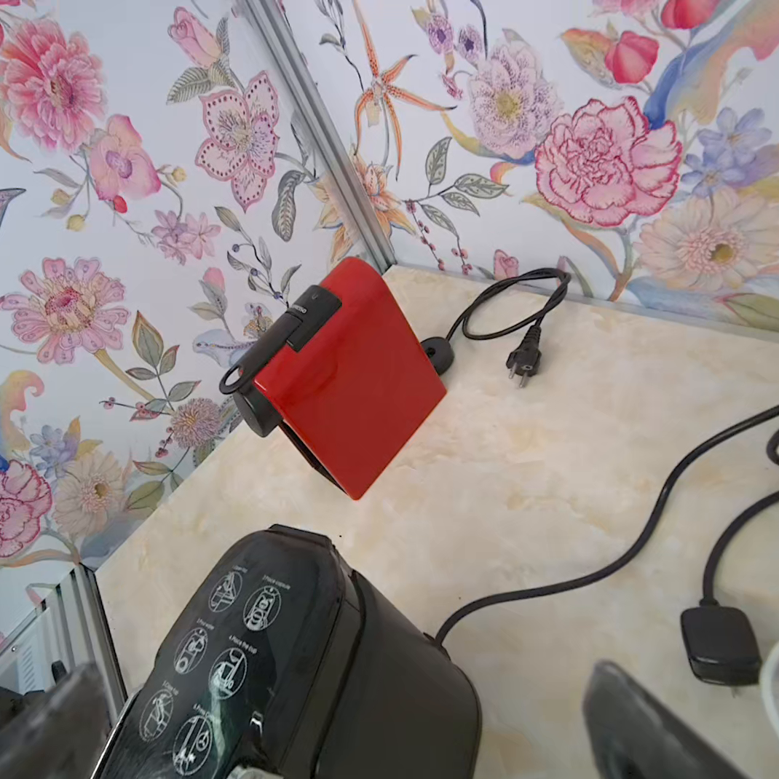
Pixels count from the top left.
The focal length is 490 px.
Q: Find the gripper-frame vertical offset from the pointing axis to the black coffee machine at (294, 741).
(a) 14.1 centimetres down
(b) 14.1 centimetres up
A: (a)
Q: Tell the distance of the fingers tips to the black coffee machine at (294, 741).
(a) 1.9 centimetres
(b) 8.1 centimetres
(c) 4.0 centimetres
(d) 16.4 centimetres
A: (d)
